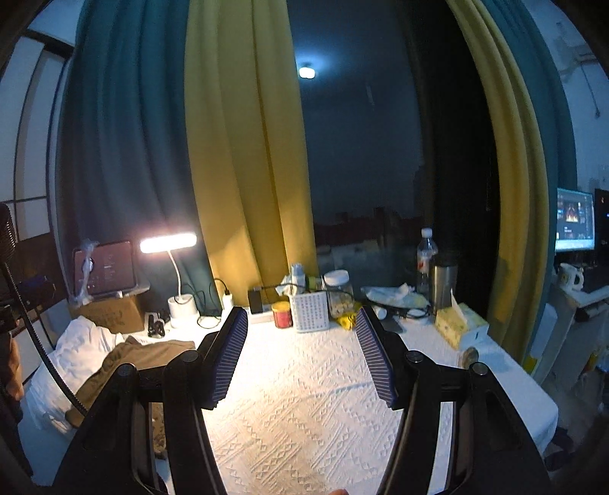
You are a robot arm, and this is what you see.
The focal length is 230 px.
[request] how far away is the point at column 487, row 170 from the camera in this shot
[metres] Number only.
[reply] 0.655
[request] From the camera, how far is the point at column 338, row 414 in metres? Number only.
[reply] 0.332
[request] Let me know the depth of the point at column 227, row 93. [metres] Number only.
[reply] 0.498
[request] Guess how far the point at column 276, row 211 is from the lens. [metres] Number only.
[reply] 0.672
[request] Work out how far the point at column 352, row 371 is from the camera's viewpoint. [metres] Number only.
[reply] 0.437
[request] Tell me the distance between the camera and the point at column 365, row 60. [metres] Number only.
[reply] 0.704
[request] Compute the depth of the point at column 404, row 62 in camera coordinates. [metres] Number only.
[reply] 0.723
